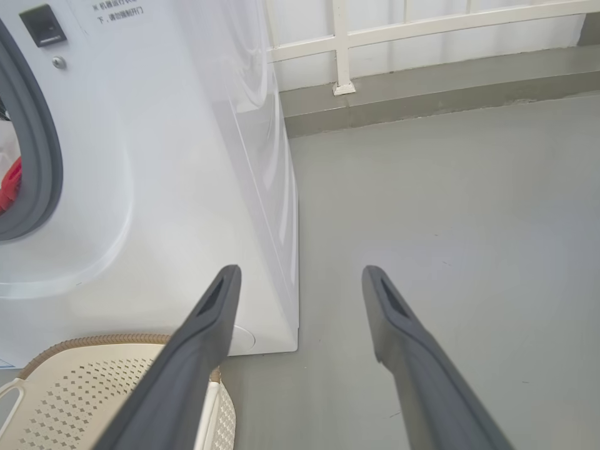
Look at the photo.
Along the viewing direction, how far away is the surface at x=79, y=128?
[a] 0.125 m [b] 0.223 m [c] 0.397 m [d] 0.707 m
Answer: b
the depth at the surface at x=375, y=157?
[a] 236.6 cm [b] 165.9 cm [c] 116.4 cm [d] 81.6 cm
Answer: d
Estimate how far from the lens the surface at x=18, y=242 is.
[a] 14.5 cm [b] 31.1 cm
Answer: b
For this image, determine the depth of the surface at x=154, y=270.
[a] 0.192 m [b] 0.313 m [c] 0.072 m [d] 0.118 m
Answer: b
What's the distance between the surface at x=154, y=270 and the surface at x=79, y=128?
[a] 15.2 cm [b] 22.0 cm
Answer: a
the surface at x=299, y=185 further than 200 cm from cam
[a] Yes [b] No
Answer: b
